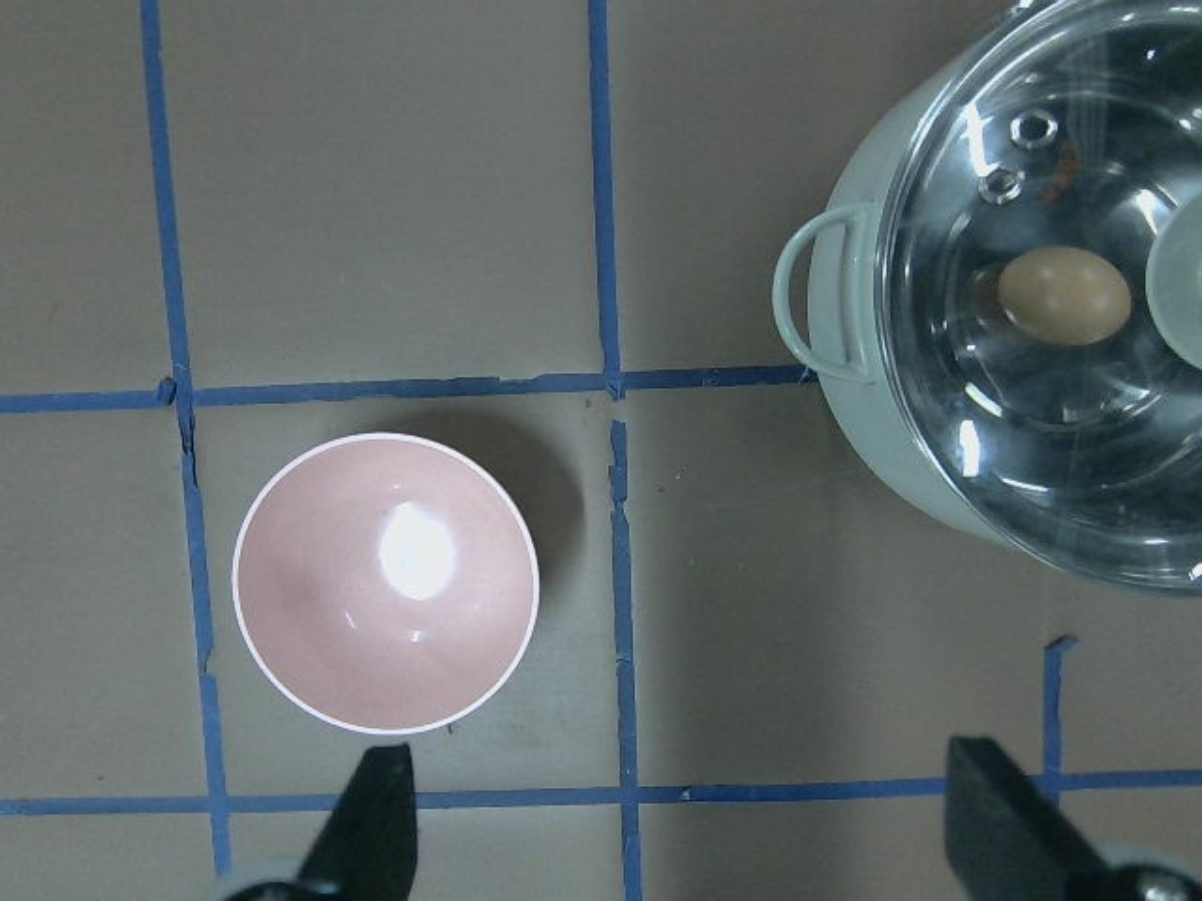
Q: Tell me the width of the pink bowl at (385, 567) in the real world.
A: 0.146 m
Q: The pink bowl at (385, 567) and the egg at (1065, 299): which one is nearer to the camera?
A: the egg
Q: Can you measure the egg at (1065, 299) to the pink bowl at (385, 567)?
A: 0.361 m
